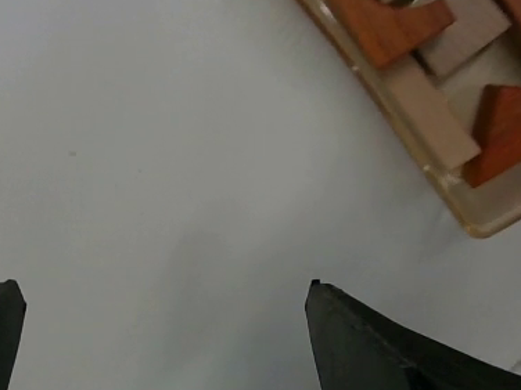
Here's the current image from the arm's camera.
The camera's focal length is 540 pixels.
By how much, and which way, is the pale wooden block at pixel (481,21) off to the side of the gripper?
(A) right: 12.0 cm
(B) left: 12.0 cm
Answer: (A) right: 12.0 cm
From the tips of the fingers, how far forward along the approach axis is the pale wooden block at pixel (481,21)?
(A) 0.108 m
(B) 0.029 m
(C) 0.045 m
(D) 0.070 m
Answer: (A) 0.108 m
